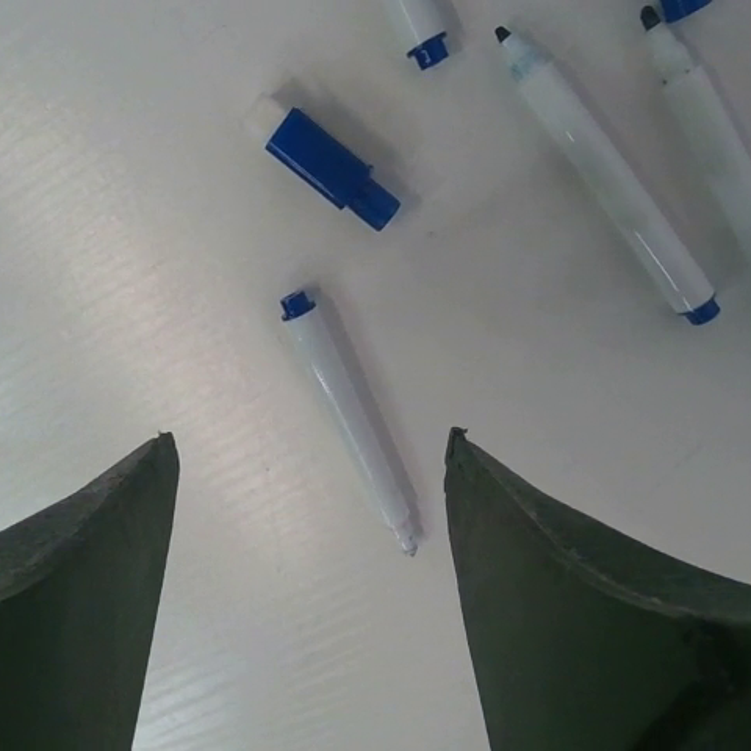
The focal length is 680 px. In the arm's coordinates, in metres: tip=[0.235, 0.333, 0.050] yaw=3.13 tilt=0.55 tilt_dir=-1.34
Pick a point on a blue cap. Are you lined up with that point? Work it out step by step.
Blue cap: at (429, 53)
Going straight down, the gripper lands at: (331, 388)
Offset right in the picture ≈ 0.022 m
Offset up in the picture ≈ 0.083 m
Picture right, in the arm's axes = (cos(yaw), sin(yaw)) = (cos(3.13), sin(3.13)) = (-1.000, 0.012)
Picture up, in the arm's axes = (-sin(yaw), cos(yaw)) = (-0.012, -1.000)
Move = offset right × picture right + offset up × picture up = 0.022 × (-1.000, 0.012) + 0.083 × (-0.012, -1.000) = (-0.023, -0.083) m
New position = tip + move = (0.235, 0.333) + (-0.023, -0.083) = (0.212, 0.250) m
Distance to move = √((-0.023)² + (-0.083)²) = 0.086 m
Lined up (within 0.02 m)? 0.086 ≥ 0.02, so no
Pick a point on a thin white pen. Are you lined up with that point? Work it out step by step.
Thin white pen: at (323, 352)
Going straight down, the gripper lands at: (331, 388)
Offset right in the picture ≈ -0.002 m
Offset up in the picture ≈ 0.011 m
Picture right, in the arm's axes = (cos(yaw), sin(yaw)) = (cos(3.13), sin(3.13)) = (-1.000, 0.012)
Picture up, in the arm's axes = (-sin(yaw), cos(yaw)) = (-0.012, -1.000)
Move = offset right × picture right + offset up × picture up = -0.002 × (-1.000, 0.012) + 0.011 × (-0.012, -1.000) = (0.002, -0.011) m
New position = tip + move = (0.235, 0.333) + (0.002, -0.011) = (0.237, 0.322) m
Distance to move = √(0.002² + (-0.011)²) = 0.011 m
Lined up (within 0.02 m)? 0.011 < 0.02, so yes
